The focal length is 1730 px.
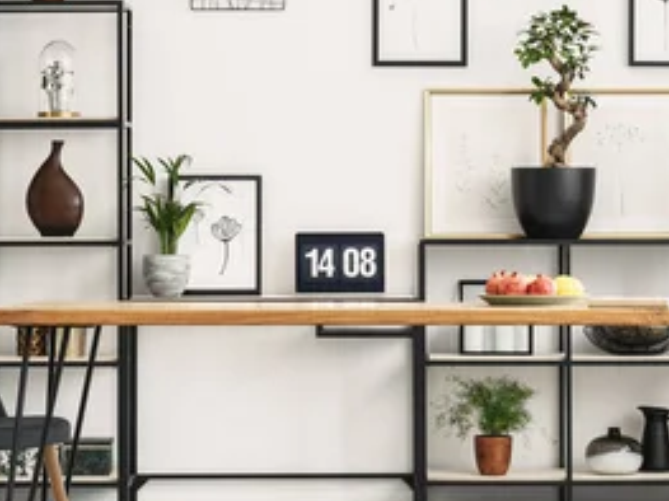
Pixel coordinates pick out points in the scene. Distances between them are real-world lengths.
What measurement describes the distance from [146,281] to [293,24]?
1.11 meters

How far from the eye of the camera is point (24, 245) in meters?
6.28

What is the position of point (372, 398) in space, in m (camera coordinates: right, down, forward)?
(0.14, 0.55, 6.48)

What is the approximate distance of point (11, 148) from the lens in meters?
6.54

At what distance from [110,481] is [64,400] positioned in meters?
0.49

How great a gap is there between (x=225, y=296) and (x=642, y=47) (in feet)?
5.97

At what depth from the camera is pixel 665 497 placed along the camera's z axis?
6.39 meters

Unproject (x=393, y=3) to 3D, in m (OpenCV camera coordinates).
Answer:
(0.22, -0.92, 6.44)

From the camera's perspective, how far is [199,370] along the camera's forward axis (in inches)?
256

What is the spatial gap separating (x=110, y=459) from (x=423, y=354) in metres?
1.19

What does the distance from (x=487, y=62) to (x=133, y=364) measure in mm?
1734

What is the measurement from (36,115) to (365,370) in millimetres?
1540

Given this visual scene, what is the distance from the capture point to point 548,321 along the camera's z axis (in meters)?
4.45

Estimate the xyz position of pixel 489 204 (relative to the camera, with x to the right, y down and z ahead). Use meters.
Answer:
(0.58, -0.17, 6.42)

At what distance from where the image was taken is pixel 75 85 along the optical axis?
6.50 metres

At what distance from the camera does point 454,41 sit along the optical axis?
6.44m

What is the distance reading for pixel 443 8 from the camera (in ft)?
21.1

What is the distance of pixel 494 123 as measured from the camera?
21.1ft
